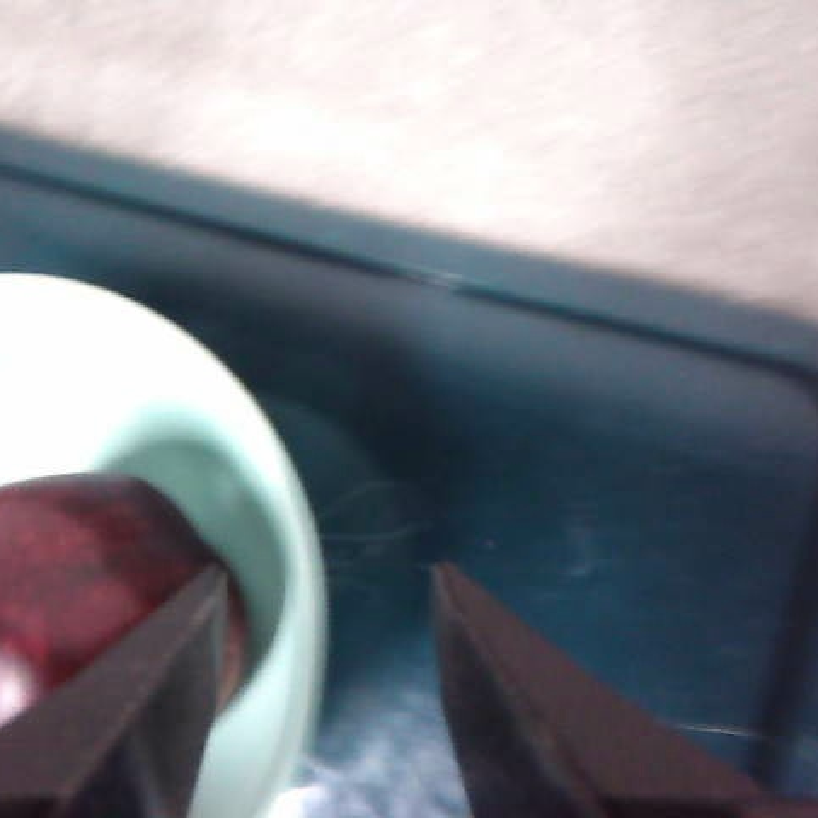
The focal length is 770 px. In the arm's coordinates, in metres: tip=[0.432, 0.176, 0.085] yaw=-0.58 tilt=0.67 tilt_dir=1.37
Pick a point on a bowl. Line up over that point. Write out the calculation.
Bowl: pixel (23, 358)
Where the gripper would land: (331, 591)
Gap right in the picture ≈ -0.070 m
Gap up in the picture ≈ 0.046 m
Picture right, in the arm's axes = (cos(yaw), sin(yaw)) = (cos(-0.58), sin(-0.58)) = (0.836, -0.548)
Picture up, in the arm's axes = (-sin(yaw), cos(yaw)) = (0.548, 0.836)
Move = gap right × picture right + gap up × picture up = -0.070 × (0.836, -0.548) + 0.046 × (0.548, 0.836) = (-0.033, 0.077) m
Target = tip + move = (0.432, 0.176) + (-0.033, 0.077) = (0.399, 0.253) m
Distance to move = √((-0.033)² + 0.077²) = 0.084 m
Already lined up (within 0.02 m)? 0.084 ≥ 0.02, so no
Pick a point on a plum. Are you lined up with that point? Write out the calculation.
Plum: pixel (48, 605)
Where the gripper would land: (331, 591)
Gap right in the picture ≈ -0.043 m
Gap up in the picture ≈ -0.003 m
Picture right, in the arm's axes = (cos(yaw), sin(yaw)) = (cos(-0.58), sin(-0.58)) = (0.836, -0.548)
Picture up, in the arm's axes = (-sin(yaw), cos(yaw)) = (0.548, 0.836)
Move = gap right × picture right + gap up × picture up = -0.043 × (0.836, -0.548) + (-0.003) × (0.548, 0.836) = (-0.038, 0.021) m
Target = tip + move = (0.432, 0.176) + (-0.038, 0.021) = (0.394, 0.197) m
Distance to move = √((-0.038)² + 0.021²) = 0.043 m
Lined up (within 0.02 m)? 0.043 ≥ 0.02, so no
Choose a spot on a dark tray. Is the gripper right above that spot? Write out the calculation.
Dark tray: pixel (568, 459)
Where the gripper would land: (331, 591)
Gap right in the picture ≈ 0.040 m
Gap up in the picture ≈ 0.029 m
Picture right, in the arm's axes = (cos(yaw), sin(yaw)) = (cos(-0.58), sin(-0.58)) = (0.836, -0.548)
Picture up, in the arm's axes = (-sin(yaw), cos(yaw)) = (0.548, 0.836)
Move = gap right × picture right + gap up × picture up = 0.040 × (0.836, -0.548) + 0.029 × (0.548, 0.836) = (0.049, 0.002) m
Target = tip + move = (0.432, 0.176) + (0.049, 0.002) = (0.481, 0.178) m
Distance to move = √(0.049² + 0.002²) = 0.049 m
Lined up (within 0.02 m)? 0.049 ≥ 0.02, so no
